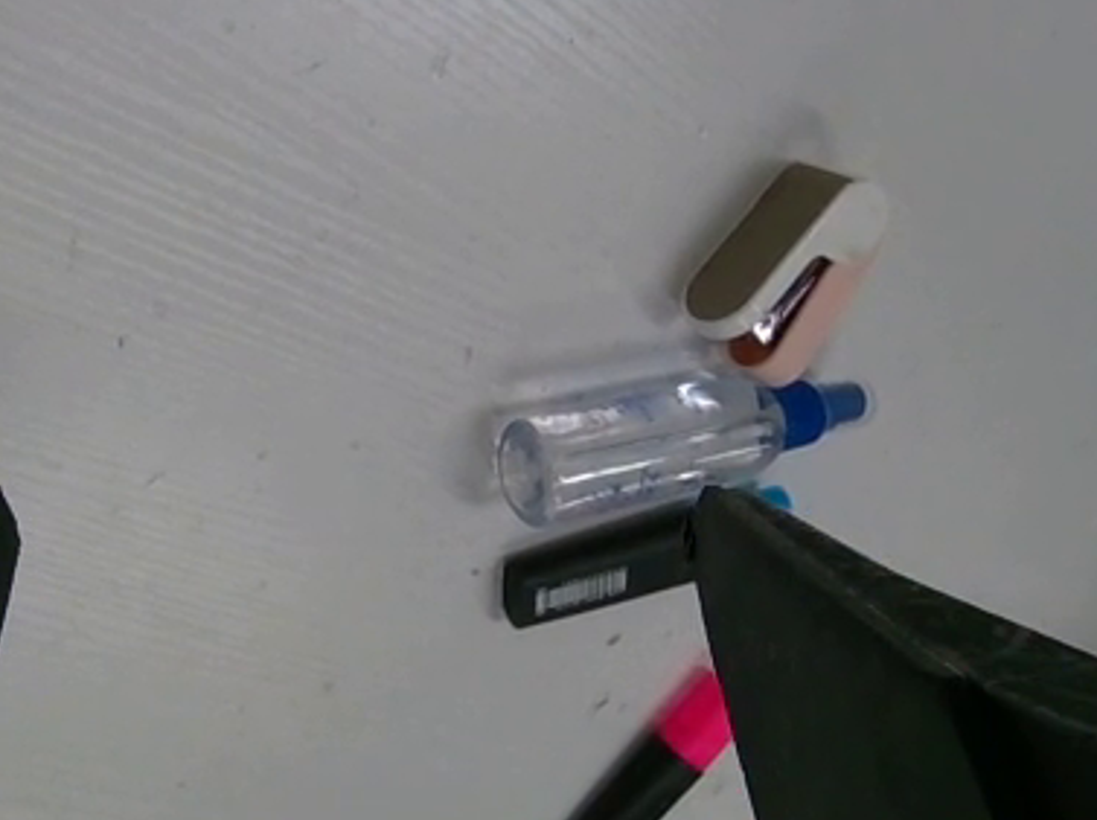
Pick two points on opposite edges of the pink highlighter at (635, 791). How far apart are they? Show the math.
Physical size ≈ 2.5 cm
Edge pixels: (611, 771), (664, 816)
Apparent size = √((664 − 611)² + (816 − 771)²) = 70 px
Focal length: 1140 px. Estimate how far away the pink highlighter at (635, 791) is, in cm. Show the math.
Depth = focal length × physical size ÷ apparent size = 1140 × 2.5 ÷ 70 = 40.7 cm
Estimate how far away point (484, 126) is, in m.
0.296
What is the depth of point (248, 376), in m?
0.293
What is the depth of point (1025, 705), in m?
0.076
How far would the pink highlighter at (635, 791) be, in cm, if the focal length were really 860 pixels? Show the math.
Depth = focal length × physical size ÷ apparent size = 860 × 2.5 ÷ 70 = 30.7 cm
